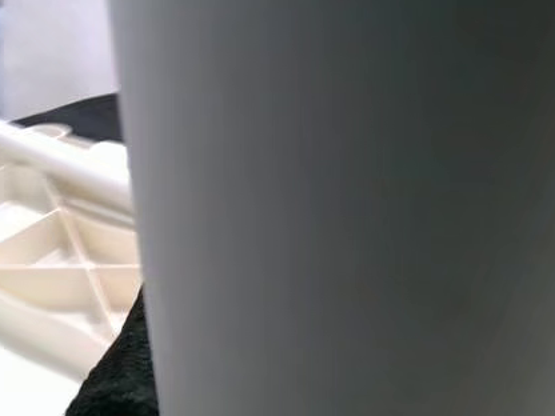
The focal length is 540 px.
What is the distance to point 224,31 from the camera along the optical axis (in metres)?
0.043

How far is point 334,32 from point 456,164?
1.3 cm

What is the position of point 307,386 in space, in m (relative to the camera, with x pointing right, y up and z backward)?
(0.003, -0.017, -0.051)

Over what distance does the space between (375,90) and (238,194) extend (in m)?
0.015

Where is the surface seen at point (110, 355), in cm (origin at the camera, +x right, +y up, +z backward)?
(-2.3, -2.1, -7.4)

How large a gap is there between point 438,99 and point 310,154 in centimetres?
1.0

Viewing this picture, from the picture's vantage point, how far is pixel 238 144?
0.149ft

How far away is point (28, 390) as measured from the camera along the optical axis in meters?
0.233

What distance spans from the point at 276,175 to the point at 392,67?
12 mm

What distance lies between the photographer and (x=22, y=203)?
38.0 cm

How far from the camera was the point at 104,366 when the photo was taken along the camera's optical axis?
0.072 meters

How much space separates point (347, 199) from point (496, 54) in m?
0.015

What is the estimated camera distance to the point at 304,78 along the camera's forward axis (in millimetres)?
41

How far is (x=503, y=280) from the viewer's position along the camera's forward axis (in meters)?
0.045

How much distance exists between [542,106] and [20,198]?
0.399 metres

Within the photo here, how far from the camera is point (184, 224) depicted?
0.053 meters

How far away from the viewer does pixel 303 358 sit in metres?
0.050

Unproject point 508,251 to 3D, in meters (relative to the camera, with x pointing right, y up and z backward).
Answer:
(0.019, -0.004, -0.044)
